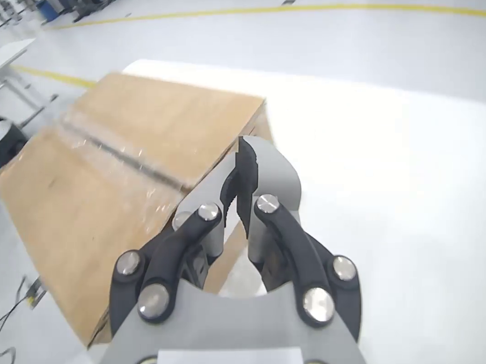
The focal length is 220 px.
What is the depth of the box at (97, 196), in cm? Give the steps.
Actual size ≈ 23.4 cm
Opposite edges: (35, 266), (197, 87)
Size in pixels = √((197 − 35)² + (266 − 87)²) = 241 px
Depth = focal length × actual size ÷ size in pixels = 220 × 23.4 ÷ 241 = 21.4 cm
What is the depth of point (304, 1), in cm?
201.7
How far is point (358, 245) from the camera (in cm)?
26.3
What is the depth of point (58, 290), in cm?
15.9
